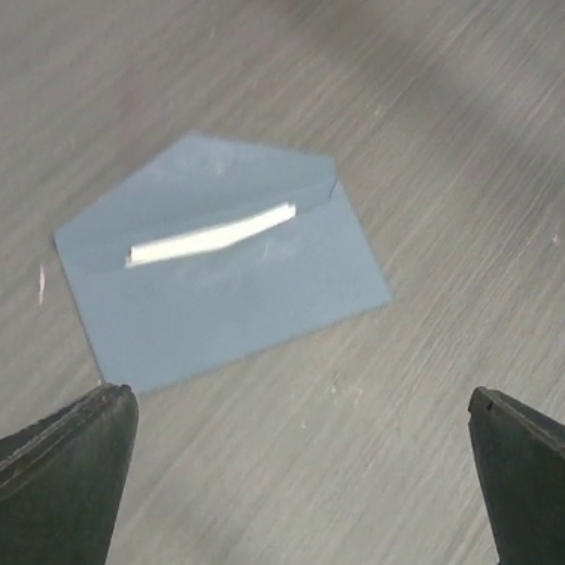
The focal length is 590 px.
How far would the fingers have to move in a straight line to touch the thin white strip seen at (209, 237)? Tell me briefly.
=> Measured from the fingertips, the thin white strip seen at (209, 237) is 31 centimetres away.
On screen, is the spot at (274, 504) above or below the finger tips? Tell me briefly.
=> In the picture, the spot at (274, 504) is below the finger tips.
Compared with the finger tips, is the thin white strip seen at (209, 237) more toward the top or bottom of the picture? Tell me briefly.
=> The thin white strip seen at (209, 237) is nearer the top of the picture than the finger tips.
